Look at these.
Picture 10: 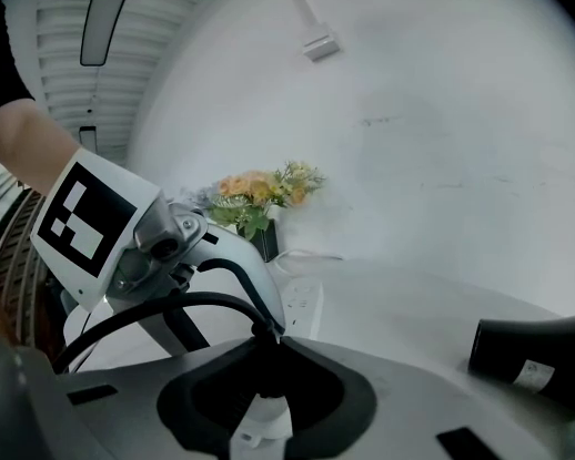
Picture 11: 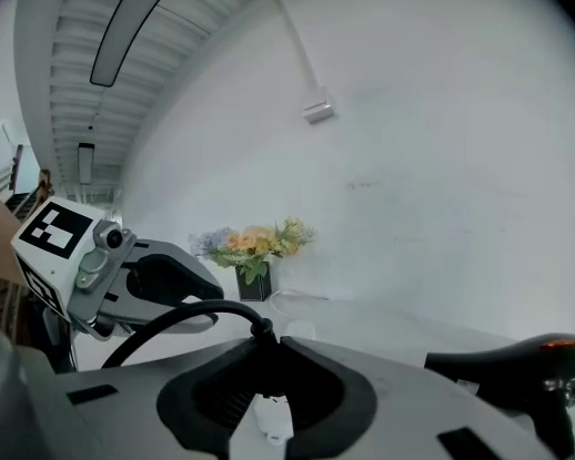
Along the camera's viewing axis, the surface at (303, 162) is 53.8cm out.
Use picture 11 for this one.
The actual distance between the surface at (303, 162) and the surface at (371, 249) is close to 33.8cm.
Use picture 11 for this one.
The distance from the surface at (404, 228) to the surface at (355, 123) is 32.7cm.
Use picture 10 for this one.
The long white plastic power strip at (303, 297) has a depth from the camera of 21.1cm.
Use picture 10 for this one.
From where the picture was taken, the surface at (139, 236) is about 7.7cm away.
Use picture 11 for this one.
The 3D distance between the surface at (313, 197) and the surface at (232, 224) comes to 37.1cm.
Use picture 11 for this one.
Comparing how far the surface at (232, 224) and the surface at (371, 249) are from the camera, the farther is the surface at (232, 224).
